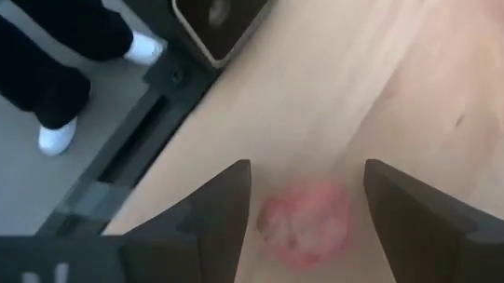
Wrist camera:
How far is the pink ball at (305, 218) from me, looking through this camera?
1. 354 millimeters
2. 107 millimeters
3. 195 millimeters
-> 2.
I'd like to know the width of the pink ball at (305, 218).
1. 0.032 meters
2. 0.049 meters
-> 1.
